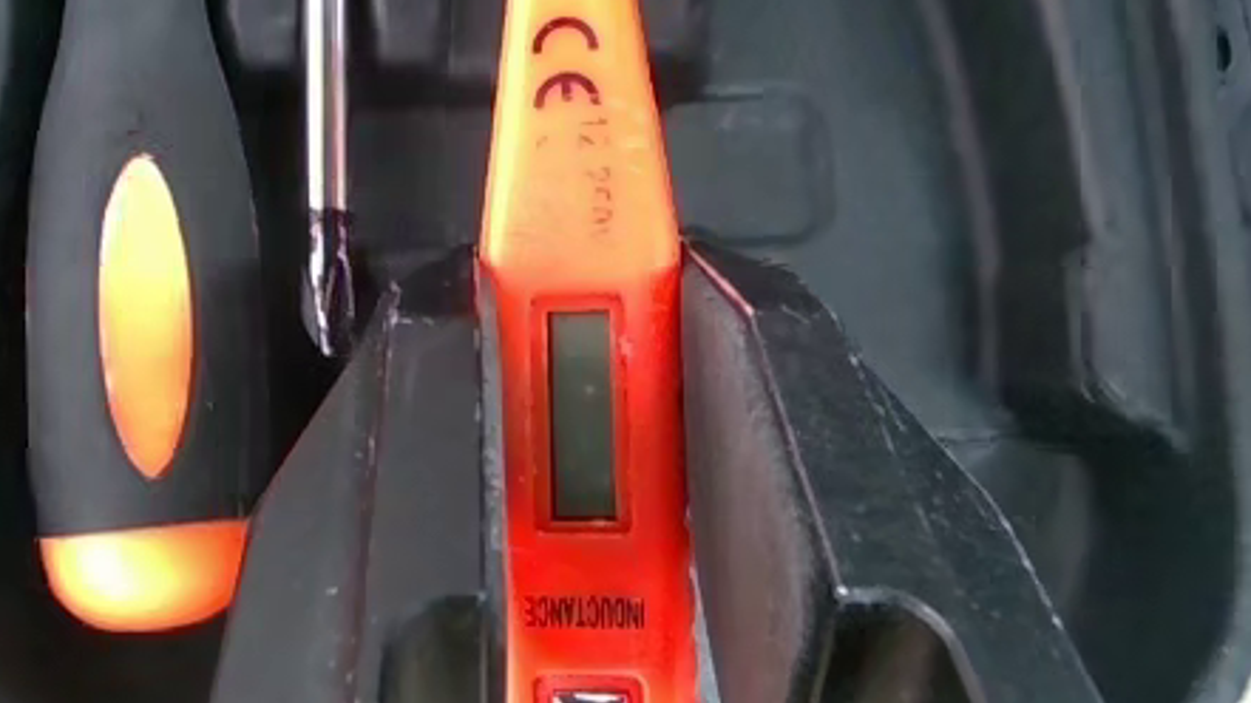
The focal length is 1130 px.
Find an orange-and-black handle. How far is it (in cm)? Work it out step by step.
Position in the image: (146, 304)
Opposite edges: (29, 236), (256, 226)
Apparent size = sqrt((256 - 29)^2 + (236 - 226)^2) = 227 px
True size: about 2.2 cm
Distance = focal length * true size / apparent size = 1130 * 2.2 / 227 = 11.0 cm
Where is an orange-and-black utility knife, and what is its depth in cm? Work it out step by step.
Position in the image: (582, 228)
Opposite edges: (484, 223), (674, 216)
Apparent size = sqrt((674 - 484)^2 + (223 - 216)^2) = 190 px
True size: about 1.6 cm
Distance = focal length * true size / apparent size = 1130 * 1.6 / 190 = 9.5 cm
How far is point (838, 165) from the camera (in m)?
0.140
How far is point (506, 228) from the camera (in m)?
0.093
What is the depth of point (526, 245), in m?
0.092
